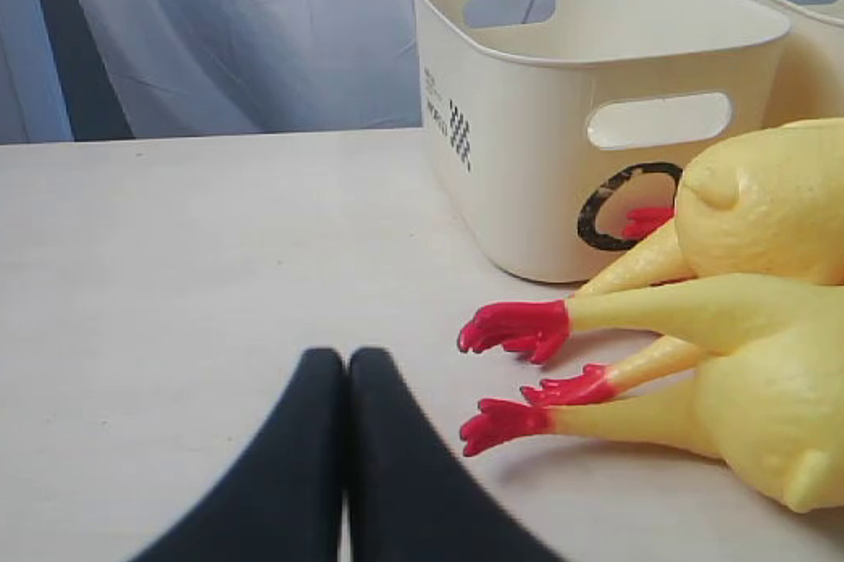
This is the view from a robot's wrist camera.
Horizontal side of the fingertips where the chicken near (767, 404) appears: right
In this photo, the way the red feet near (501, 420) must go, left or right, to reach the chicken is right.
